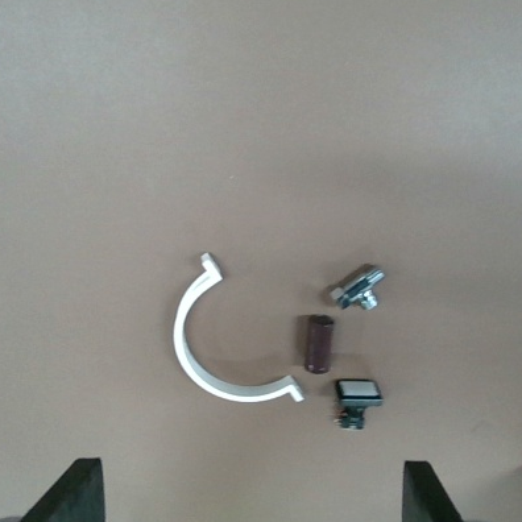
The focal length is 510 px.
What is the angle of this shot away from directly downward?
17°
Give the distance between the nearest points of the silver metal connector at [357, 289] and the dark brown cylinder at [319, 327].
1.7 cm
